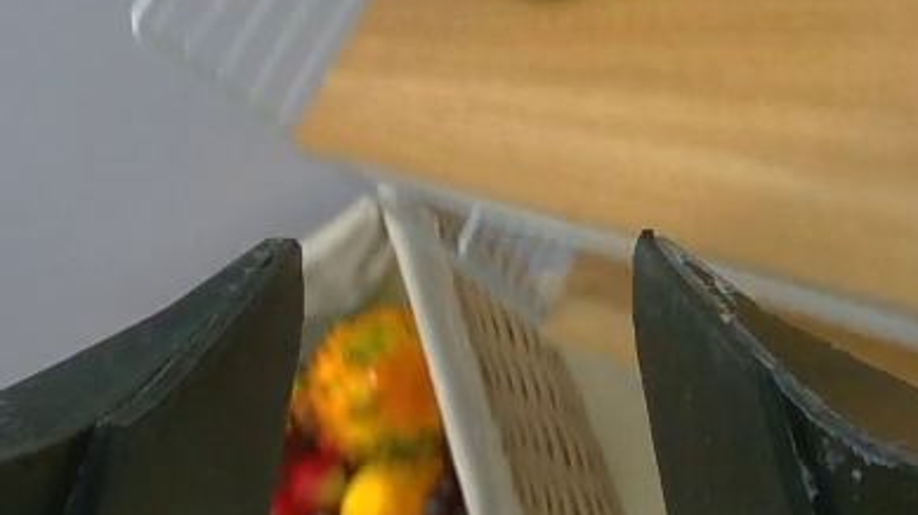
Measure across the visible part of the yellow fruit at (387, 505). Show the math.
True span: about 5.5 cm
Edges: (341, 510), (426, 502)
Span in the image = sqrt((426 - 341)^2 + (510 - 502)^2) = 85 px
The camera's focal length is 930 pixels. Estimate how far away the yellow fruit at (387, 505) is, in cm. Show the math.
Distance from the camera = focal length * true span / span in the image = 930 * 5.5 / 85 = 60.2 cm
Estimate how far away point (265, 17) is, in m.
0.298
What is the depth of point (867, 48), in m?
0.205
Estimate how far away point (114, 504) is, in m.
0.071
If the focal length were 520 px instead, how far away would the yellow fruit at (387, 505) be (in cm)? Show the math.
Distance from the camera = focal length * true span / span in the image = 520 * 5.5 / 85 = 33.6 cm
